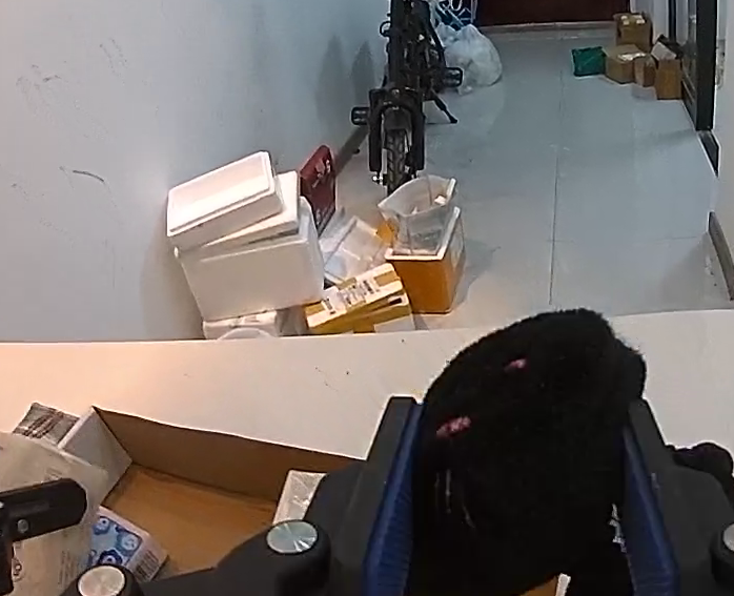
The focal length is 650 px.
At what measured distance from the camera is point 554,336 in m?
0.121

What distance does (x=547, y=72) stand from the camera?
9.657 ft

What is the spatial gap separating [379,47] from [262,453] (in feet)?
9.243

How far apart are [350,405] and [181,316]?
1.192 metres

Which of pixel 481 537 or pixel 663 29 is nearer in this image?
pixel 481 537

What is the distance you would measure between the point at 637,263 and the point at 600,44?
2090mm

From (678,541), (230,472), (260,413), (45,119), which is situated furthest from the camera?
(45,119)

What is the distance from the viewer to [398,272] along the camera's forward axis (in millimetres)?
1526

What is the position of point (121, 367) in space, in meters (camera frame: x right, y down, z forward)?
(-0.166, 0.047, 0.412)

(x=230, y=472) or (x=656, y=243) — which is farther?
(x=656, y=243)

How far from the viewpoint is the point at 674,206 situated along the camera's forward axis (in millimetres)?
1778

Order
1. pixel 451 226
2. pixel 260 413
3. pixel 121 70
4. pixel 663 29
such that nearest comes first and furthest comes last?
pixel 260 413, pixel 121 70, pixel 451 226, pixel 663 29

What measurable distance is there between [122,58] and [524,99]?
1.972 meters

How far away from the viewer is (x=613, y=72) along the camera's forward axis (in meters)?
2.677

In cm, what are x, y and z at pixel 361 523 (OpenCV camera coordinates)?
(-0.2, 3.1, 8.6)

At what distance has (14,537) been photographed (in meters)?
0.192

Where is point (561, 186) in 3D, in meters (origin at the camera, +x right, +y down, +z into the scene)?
(0.627, -0.364, 2.019)

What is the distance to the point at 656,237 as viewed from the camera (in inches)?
66.17

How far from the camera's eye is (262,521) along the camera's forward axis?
278mm

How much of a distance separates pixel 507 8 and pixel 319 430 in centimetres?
383.4

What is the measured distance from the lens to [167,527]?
28.7 centimetres

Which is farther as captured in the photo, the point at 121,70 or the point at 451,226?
the point at 451,226

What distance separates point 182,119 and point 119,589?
150.5cm
